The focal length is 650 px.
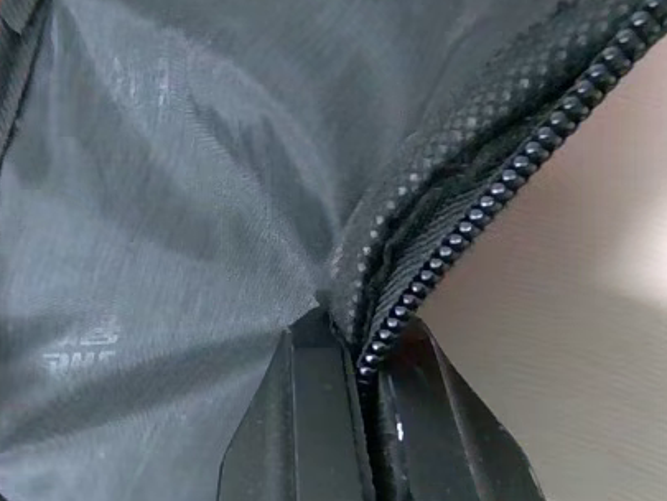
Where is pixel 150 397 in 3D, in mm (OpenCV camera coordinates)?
(-33, 27, 114)

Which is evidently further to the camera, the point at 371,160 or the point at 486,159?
the point at 371,160

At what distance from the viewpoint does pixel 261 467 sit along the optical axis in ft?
0.21

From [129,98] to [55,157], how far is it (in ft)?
0.07

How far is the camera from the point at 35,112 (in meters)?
0.14

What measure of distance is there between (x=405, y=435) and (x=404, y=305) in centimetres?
1.5

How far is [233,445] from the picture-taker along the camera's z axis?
68mm

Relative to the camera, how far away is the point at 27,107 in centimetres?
13.7

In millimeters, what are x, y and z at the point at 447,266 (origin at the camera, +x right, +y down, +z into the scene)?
(13, 2, 73)

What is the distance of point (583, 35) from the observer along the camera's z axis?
6.8 cm

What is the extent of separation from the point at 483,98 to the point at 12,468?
116 mm

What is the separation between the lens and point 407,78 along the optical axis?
10.2cm

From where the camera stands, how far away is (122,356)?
0.12m

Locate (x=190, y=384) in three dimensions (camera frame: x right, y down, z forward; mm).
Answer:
(-25, 23, 111)

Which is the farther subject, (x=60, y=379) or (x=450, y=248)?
(x=60, y=379)

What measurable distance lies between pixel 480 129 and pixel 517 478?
1.45 inches

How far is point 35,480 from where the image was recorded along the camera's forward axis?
0.406ft

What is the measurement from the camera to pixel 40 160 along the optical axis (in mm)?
134

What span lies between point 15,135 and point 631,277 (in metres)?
0.12

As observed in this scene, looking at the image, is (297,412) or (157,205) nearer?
(297,412)
